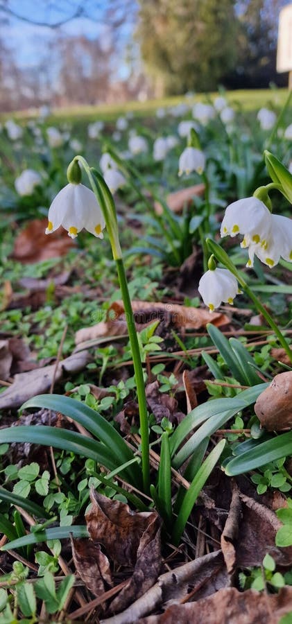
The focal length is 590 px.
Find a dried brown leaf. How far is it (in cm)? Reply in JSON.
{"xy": [127, 543], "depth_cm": 27.2}
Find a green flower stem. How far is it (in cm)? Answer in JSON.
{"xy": [127, 303], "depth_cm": 25.0}
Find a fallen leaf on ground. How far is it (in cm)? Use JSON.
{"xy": [148, 317], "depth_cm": 41.8}
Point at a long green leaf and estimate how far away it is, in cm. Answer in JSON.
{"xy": [91, 426], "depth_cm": 28.7}
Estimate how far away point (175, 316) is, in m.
0.411
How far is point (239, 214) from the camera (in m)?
0.274
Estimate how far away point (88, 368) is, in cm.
38.1
